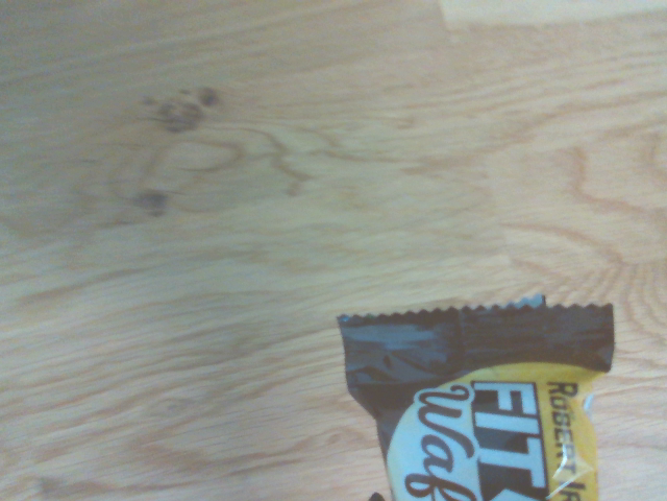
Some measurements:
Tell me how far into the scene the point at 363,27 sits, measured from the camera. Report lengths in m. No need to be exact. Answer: 0.24 metres.
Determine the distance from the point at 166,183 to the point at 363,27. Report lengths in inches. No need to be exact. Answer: I get 4 inches.
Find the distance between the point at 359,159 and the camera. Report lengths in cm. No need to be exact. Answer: Close to 23 centimetres.
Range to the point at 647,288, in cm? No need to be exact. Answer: Looks like 23 centimetres.
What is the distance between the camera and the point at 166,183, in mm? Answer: Somewhere near 231 millimetres.
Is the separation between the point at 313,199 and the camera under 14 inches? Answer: yes
